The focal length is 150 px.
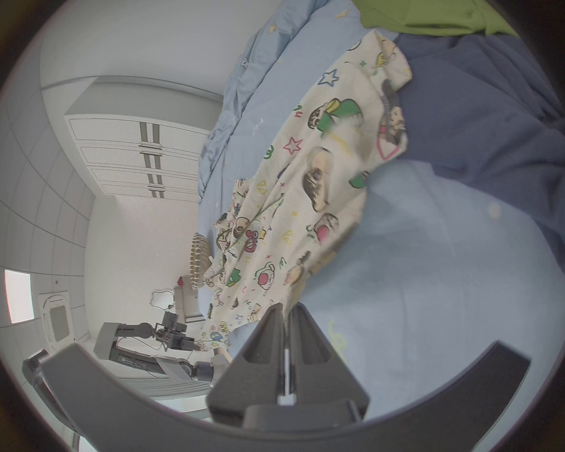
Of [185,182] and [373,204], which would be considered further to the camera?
[185,182]

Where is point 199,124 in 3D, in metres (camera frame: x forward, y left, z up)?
(1.066, 0.710, 0.880)

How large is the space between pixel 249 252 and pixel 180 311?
3.60 metres

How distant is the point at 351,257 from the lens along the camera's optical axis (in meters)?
0.14

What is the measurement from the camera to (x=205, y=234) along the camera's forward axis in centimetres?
86.5

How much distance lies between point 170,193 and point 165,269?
164.9 centimetres

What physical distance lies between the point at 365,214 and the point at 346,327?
11.4 cm

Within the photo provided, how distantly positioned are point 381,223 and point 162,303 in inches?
156.45

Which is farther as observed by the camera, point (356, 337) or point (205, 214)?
point (205, 214)

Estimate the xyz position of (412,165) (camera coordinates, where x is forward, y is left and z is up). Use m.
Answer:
(0.095, -0.106, 0.049)

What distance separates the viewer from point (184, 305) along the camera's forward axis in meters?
2.76

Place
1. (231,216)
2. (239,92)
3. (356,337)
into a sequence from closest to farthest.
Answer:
(356,337), (231,216), (239,92)

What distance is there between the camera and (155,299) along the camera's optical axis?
2.50 meters

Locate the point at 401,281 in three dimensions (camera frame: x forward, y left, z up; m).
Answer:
(0.099, -0.095, -0.043)

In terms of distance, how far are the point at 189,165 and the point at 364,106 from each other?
73.22 inches

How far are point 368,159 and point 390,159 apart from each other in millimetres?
19

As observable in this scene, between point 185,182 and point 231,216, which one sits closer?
point 231,216

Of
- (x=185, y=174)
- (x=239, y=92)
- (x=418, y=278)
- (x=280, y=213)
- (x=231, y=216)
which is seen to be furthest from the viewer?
(x=185, y=174)

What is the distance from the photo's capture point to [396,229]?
0.348 feet

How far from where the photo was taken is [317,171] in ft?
0.43

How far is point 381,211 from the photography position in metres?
0.12

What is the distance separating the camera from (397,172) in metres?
0.11

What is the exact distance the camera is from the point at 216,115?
46.63 inches
